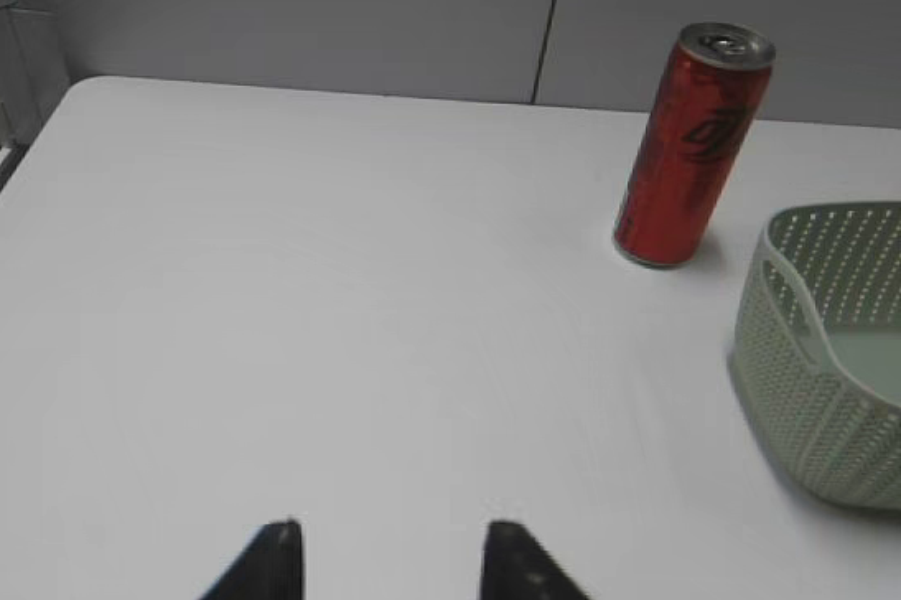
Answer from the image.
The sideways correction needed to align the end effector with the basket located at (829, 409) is 0.215 m right.
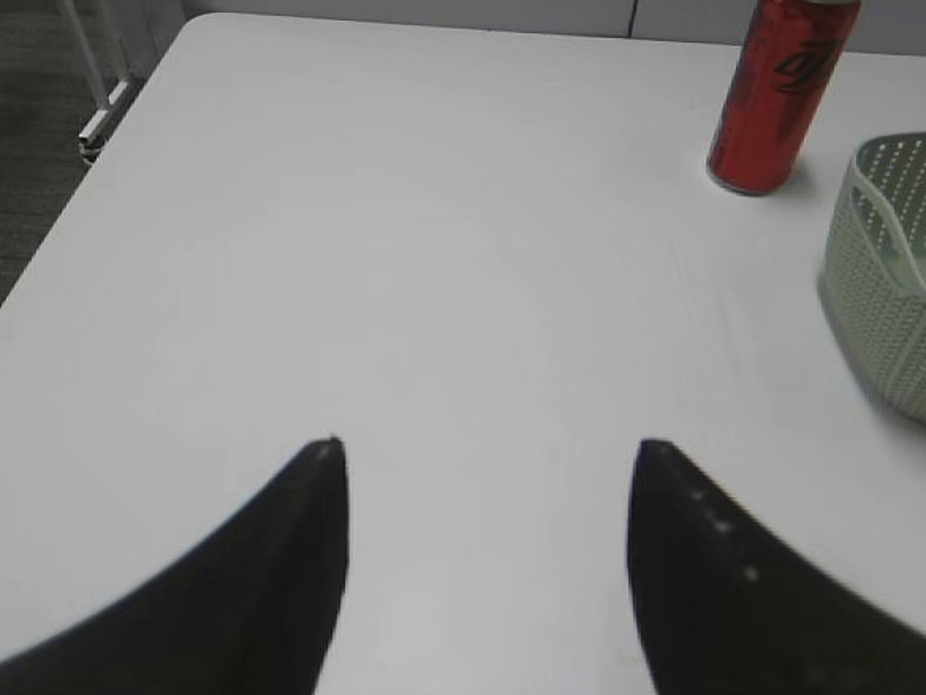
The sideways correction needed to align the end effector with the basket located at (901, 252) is 0.214 m right.
